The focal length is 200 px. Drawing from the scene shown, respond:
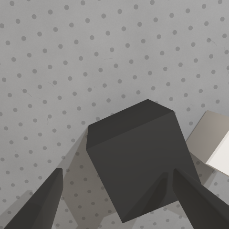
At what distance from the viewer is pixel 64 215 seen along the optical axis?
7.45 inches

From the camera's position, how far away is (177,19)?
0.16 meters

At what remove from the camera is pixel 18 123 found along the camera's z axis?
0.17m

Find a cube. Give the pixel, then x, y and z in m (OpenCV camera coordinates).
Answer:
[139,157], at (0.015, 0.027, 0.122)

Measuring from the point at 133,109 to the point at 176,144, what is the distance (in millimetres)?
51

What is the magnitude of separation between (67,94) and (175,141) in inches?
3.76

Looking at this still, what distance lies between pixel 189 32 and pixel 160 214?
17.2cm

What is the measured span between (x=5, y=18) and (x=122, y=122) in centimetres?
12.3

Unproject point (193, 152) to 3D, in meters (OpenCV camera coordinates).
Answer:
(0.065, 0.032, 0.168)

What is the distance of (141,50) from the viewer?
6.50 inches

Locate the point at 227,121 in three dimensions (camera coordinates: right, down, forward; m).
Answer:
(0.083, 0.005, 0.151)

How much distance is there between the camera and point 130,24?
160mm

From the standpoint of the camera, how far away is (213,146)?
0.15m

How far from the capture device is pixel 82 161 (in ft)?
0.59

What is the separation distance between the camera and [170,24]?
0.16 meters
